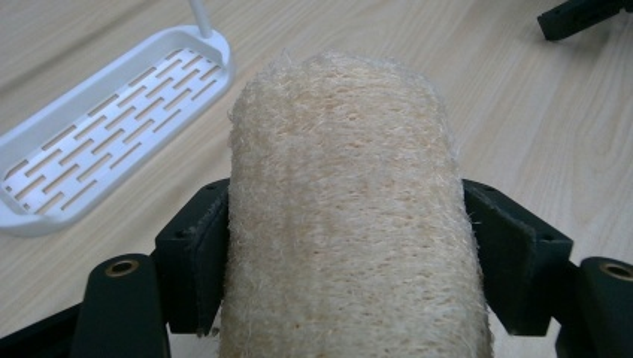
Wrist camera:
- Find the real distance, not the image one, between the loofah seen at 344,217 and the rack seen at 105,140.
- 19.2 cm.
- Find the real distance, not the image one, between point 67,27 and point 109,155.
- 14.0 cm.
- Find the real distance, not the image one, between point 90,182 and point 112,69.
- 7.7 cm.
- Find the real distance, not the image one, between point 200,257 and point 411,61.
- 20.9 cm.
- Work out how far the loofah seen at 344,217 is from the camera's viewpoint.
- 6.3 cm.
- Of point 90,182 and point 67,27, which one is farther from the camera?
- Point 67,27.
